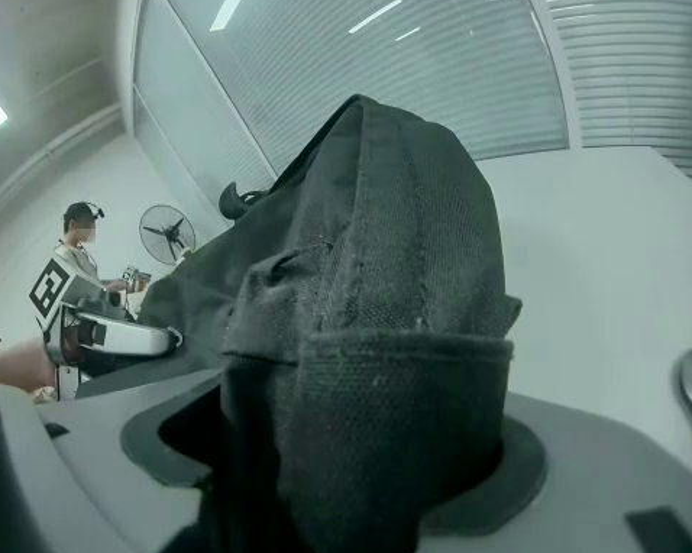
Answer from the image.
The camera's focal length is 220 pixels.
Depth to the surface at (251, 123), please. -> 81.8cm.
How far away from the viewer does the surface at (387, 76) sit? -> 46.0cm.
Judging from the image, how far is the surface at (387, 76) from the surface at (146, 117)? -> 229.1cm.
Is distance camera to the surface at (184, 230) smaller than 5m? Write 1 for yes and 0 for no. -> 1
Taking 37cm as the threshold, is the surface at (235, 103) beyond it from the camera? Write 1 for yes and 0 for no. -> 1
